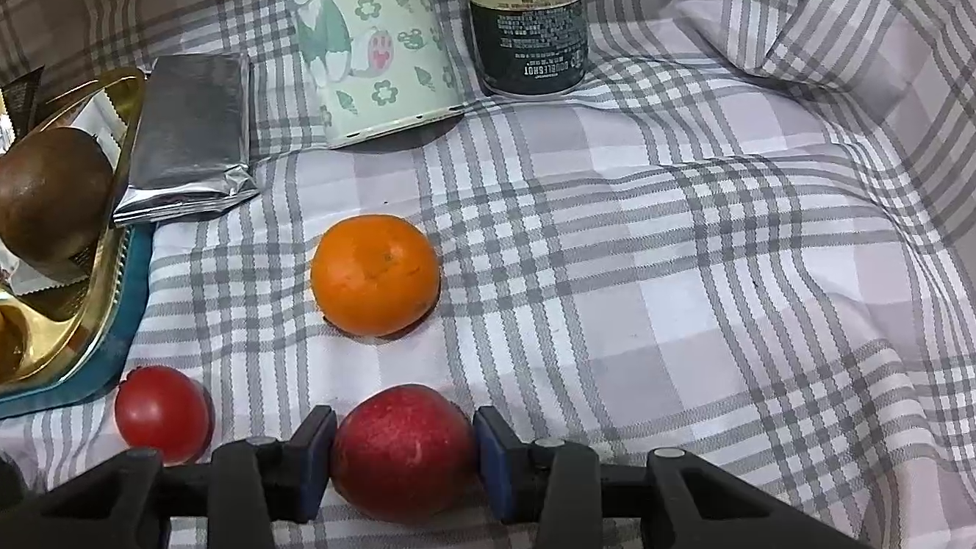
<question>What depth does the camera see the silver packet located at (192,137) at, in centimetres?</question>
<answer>Approximately 23.7 centimetres.</answer>
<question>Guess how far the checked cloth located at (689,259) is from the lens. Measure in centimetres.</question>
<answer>Close to 18.1 centimetres.</answer>
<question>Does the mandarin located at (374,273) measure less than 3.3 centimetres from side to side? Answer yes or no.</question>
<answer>no</answer>
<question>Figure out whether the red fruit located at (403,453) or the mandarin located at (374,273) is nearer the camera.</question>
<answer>the red fruit</answer>
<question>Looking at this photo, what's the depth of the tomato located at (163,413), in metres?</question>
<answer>The tomato located at (163,413) sits about 0.166 metres away.</answer>
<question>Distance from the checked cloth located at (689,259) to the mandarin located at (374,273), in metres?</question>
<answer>Roughly 0.114 metres.</answer>
